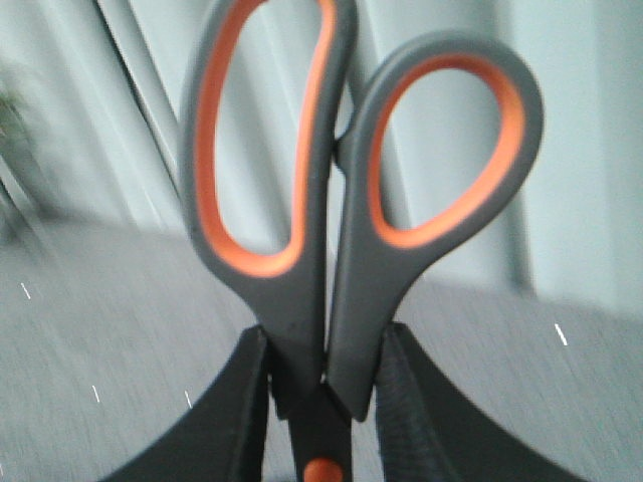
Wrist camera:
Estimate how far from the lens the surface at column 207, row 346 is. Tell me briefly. 50.6 cm or so.
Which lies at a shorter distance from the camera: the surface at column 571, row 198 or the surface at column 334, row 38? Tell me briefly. Closer: the surface at column 334, row 38
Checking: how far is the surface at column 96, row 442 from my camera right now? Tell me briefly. Its depth is about 42.6 cm.
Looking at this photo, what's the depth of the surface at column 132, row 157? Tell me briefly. 70.9 cm, roughly.
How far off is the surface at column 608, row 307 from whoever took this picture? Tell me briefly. Roughly 44.4 cm.
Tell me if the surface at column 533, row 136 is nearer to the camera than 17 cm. Yes
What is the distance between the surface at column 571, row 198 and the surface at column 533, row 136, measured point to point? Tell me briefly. roughly 35.8 cm
